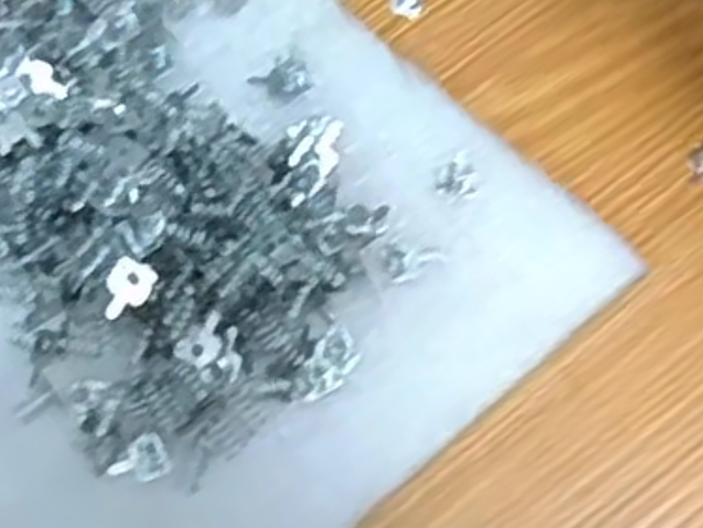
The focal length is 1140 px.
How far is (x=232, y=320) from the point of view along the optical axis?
0.897 feet

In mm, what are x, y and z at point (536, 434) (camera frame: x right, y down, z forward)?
(44, 41, 287)

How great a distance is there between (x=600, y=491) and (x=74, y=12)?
7.06 inches

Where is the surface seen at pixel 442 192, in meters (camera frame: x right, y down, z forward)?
(0.023, -0.019, 0.299)

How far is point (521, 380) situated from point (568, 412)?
0.013 meters

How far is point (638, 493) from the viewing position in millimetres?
286

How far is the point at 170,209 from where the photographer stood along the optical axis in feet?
0.890

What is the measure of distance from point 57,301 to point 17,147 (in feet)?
0.133

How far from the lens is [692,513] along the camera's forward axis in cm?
28.5

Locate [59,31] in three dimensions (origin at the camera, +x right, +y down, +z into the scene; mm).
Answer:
(-77, -61, 290)

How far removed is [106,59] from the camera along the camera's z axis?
0.953 feet

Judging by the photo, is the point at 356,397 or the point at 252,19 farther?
the point at 252,19

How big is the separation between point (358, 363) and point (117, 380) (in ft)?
0.192

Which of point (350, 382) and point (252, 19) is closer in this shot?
point (350, 382)

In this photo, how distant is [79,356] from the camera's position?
0.274m

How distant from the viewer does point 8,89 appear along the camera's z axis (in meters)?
0.280

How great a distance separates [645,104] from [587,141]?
0.068 ft

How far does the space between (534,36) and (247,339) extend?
0.126 metres

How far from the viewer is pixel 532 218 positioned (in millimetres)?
297

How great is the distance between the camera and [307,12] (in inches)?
12.45
